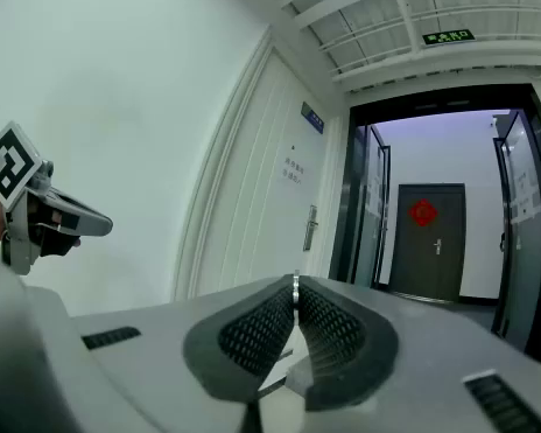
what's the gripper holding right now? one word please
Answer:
nothing
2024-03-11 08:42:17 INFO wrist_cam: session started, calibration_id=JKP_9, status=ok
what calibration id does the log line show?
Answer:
the calibration id in the log is JKP_9.
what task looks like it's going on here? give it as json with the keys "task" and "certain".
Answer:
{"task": "unclear, the gripper is in a hallway facing some doors", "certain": false}
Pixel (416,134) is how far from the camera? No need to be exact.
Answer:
9 ft
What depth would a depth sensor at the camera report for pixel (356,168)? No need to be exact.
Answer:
5 ft
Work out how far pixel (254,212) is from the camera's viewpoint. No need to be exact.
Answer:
3 ft
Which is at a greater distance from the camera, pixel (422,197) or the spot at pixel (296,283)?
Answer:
pixel (422,197)
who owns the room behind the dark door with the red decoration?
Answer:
i can't tell who owns it from the photo.
